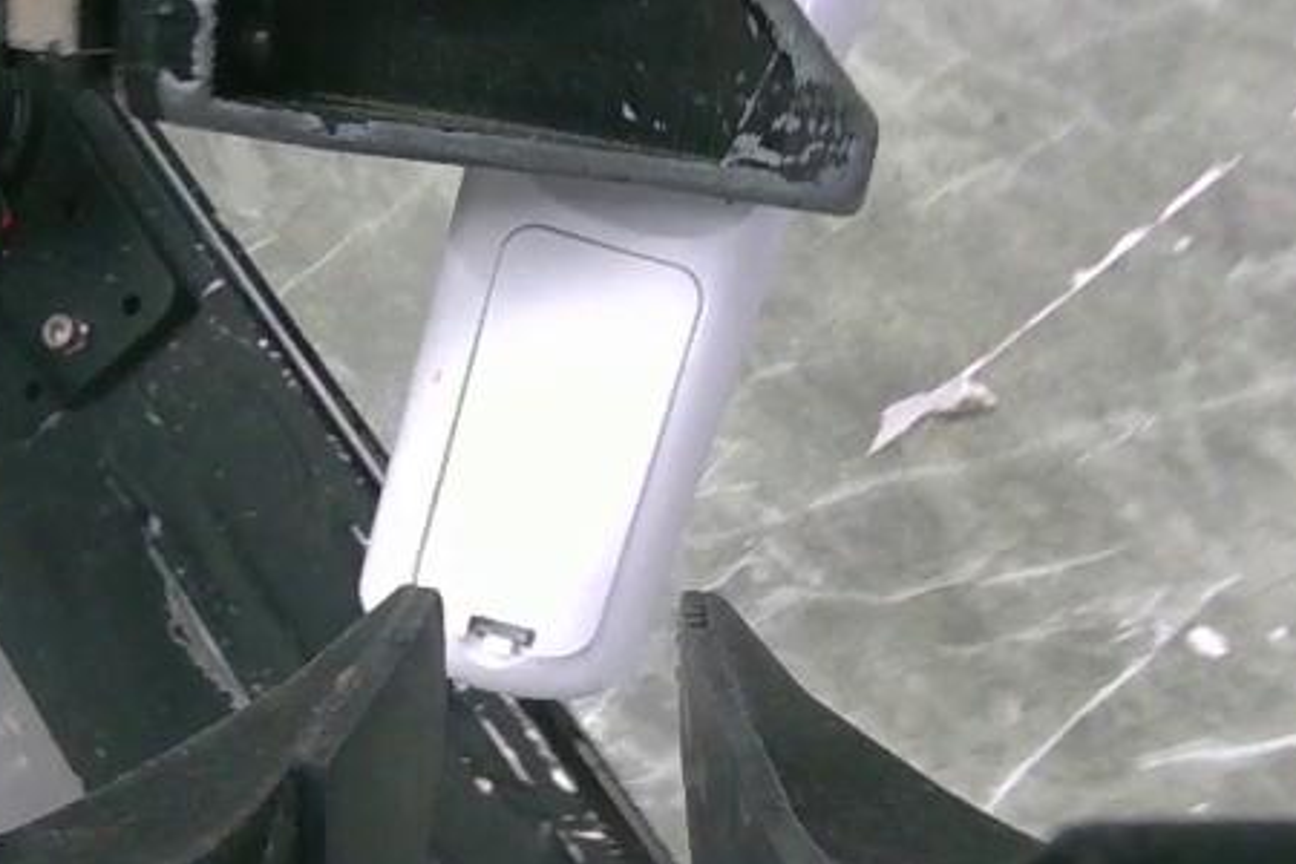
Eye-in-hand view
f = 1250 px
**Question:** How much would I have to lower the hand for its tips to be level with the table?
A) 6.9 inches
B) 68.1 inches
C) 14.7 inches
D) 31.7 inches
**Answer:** A) 6.9 inches

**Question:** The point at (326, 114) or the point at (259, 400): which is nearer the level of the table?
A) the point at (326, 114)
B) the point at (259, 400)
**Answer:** B) the point at (259, 400)

